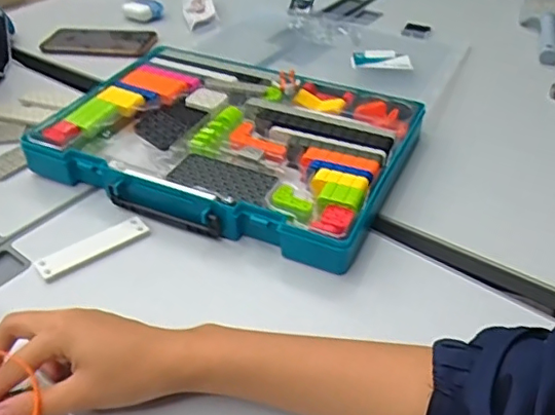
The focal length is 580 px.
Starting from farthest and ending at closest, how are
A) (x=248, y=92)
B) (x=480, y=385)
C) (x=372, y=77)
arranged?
1. (x=372, y=77)
2. (x=248, y=92)
3. (x=480, y=385)

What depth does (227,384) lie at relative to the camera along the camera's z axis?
37.7 cm

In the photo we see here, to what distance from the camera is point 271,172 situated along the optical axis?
22.46 inches

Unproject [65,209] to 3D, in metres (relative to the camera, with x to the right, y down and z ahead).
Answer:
(-0.207, 0.002, 0.570)

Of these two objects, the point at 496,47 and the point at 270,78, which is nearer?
the point at 270,78

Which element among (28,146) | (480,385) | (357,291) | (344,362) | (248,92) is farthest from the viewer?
(248,92)

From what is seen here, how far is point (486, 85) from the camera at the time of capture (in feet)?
2.775

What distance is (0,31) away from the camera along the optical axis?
2.790 feet

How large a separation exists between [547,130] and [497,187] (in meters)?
0.127

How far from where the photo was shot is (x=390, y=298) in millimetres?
492

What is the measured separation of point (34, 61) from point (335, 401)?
2.357 feet

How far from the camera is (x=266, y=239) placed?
53.1 cm

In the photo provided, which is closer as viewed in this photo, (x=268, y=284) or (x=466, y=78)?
(x=268, y=284)

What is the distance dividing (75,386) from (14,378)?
1.64 inches

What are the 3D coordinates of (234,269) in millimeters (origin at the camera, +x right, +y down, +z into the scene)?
(-37, 55, 513)

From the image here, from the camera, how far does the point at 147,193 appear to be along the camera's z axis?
55.2 centimetres

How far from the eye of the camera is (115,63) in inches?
32.55

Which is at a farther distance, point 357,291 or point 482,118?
point 482,118

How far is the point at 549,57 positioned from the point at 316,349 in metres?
0.629

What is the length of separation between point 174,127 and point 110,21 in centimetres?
45.3

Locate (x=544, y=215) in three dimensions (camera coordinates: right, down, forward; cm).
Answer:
(43.1, 1.2, 94.4)

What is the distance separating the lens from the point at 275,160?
22.97 inches

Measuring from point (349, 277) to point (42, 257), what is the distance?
0.274 metres
